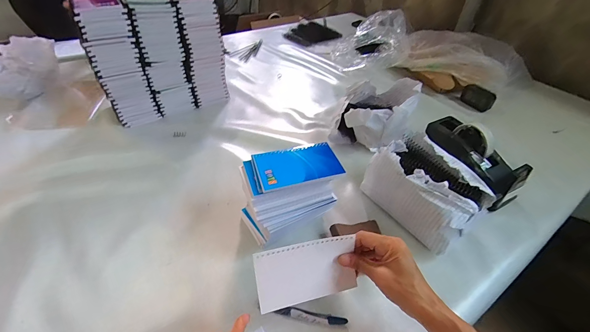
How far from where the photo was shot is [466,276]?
0.463 metres

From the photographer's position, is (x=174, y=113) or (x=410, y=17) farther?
(x=410, y=17)

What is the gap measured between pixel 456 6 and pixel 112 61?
1335 millimetres

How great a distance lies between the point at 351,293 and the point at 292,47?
1015mm

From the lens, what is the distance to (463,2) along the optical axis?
119.4 cm

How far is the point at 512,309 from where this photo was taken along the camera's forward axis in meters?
1.285

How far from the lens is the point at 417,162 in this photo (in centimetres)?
56.5

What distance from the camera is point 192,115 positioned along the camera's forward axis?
2.587ft

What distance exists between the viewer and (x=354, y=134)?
0.692 metres

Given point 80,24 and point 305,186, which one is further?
point 80,24

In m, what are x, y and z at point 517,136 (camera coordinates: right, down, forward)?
(0.614, -0.083, 0.790)

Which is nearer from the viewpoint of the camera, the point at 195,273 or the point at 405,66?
the point at 195,273

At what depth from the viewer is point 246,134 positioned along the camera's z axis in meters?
0.727

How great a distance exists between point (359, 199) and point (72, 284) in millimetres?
500

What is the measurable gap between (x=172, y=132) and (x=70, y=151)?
8.65 inches

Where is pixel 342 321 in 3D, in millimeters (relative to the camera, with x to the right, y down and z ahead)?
(67, 218, 400)

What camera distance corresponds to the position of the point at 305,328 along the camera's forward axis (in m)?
0.388

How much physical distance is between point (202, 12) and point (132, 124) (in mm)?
334

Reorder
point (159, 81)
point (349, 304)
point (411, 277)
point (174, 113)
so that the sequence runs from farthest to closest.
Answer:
point (174, 113) → point (159, 81) → point (349, 304) → point (411, 277)

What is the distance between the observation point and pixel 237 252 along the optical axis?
484 mm

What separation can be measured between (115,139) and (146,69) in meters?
0.186

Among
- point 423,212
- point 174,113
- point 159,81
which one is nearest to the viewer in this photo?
point 423,212

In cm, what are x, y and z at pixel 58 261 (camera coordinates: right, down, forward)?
(-38.0, 15.3, 45.9)
